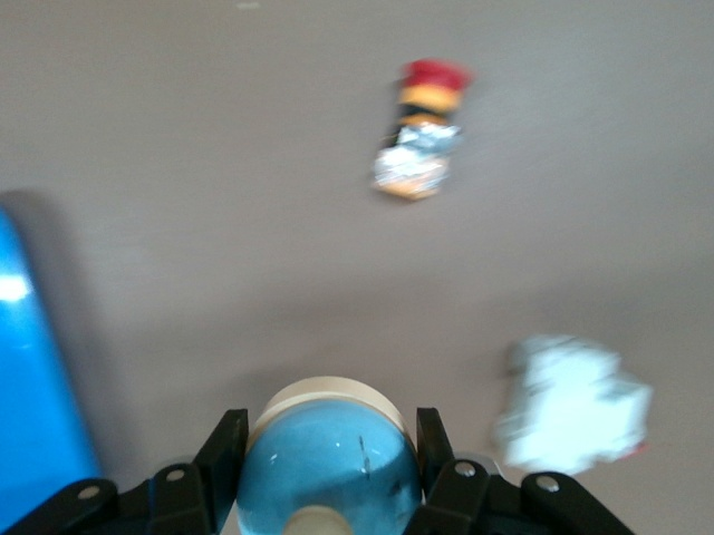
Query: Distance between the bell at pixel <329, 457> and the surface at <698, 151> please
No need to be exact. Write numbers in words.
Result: three hundred one millimetres
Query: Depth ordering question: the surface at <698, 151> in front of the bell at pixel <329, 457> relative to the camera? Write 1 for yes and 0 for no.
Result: 0
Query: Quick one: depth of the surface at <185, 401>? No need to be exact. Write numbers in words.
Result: three hundred fifteen millimetres
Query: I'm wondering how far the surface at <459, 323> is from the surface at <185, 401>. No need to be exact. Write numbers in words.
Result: two hundred five millimetres
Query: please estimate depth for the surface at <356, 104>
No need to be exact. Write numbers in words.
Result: two hundred eighty-four millimetres
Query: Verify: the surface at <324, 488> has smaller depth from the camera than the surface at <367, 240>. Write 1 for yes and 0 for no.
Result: 1
